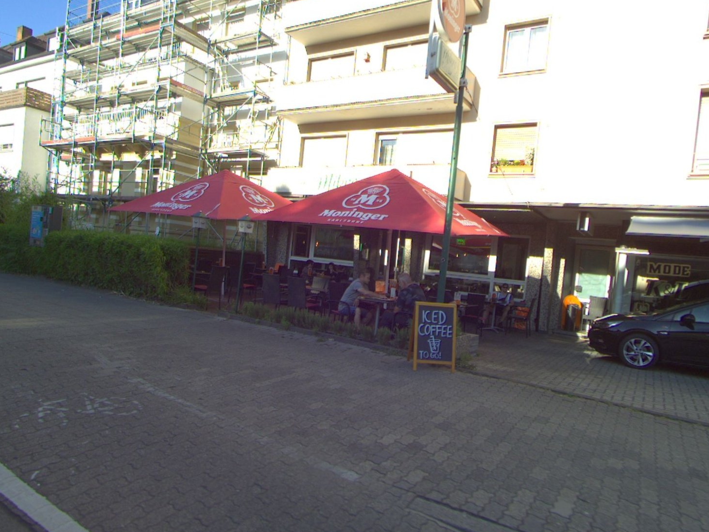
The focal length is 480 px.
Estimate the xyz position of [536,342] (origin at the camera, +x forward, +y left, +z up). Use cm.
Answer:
(1117, -427, -171)

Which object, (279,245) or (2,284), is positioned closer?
(2,284)

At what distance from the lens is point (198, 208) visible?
34.8ft

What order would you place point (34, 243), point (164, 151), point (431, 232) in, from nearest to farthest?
point (431, 232), point (34, 243), point (164, 151)

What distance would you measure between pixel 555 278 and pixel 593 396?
7.10m

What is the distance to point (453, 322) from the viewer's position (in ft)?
20.5

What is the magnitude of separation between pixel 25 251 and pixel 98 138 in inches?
286

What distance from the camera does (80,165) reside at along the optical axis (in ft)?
75.0

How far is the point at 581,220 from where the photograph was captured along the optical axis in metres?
10.3

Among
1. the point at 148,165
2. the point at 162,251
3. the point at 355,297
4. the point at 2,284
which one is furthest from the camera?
the point at 148,165

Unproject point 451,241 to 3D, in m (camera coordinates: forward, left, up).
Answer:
(7.01, -1.42, 0.34)

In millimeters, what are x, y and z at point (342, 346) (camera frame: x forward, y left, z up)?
(7188, 175, -1162)

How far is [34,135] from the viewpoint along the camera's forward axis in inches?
1038

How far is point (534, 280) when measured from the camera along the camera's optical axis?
13002mm

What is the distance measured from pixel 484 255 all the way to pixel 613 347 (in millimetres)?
12708

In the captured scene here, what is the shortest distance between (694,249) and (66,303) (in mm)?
13531

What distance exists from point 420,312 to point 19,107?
93.7 feet

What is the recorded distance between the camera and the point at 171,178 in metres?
19.1

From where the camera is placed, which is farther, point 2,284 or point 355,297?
point 2,284

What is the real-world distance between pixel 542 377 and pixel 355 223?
3712 mm

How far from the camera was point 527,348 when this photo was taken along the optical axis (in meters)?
10.0

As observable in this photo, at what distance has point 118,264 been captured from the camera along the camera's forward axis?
10.3 meters

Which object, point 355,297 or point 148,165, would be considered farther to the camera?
point 148,165
